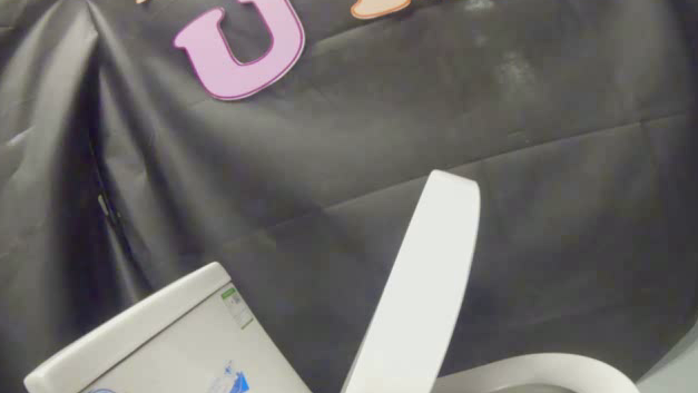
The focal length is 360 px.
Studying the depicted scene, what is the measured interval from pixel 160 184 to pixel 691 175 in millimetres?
1167

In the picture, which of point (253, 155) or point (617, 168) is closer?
point (617, 168)

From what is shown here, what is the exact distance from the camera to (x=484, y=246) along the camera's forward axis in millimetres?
647

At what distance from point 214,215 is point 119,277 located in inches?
10.45

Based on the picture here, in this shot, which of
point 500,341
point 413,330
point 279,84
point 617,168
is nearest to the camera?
point 413,330

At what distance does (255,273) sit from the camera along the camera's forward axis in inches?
30.47

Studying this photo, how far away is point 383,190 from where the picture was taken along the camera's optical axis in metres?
0.690

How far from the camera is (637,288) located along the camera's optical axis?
1.844 feet

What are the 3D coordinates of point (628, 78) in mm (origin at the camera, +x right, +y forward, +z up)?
(525, 543, 318)

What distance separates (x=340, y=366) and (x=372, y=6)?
907mm

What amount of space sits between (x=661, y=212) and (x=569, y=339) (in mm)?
375

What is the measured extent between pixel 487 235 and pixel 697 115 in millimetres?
592

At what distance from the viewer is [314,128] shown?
28.34 inches

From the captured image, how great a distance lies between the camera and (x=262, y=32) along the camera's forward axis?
73.6 centimetres

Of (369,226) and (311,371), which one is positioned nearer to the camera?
(369,226)

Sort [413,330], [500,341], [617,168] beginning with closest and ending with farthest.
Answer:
[413,330] → [617,168] → [500,341]

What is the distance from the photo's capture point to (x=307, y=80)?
71.9 centimetres

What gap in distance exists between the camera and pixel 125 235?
2.318ft

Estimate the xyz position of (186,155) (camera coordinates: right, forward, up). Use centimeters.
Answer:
(-38.1, 80.1, 12.8)

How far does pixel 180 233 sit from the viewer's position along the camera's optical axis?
2.529 ft

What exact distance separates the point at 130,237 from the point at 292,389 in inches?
20.75

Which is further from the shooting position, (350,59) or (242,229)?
(242,229)

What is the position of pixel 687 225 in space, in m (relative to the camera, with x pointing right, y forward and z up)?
(0.701, 0.527, -0.018)
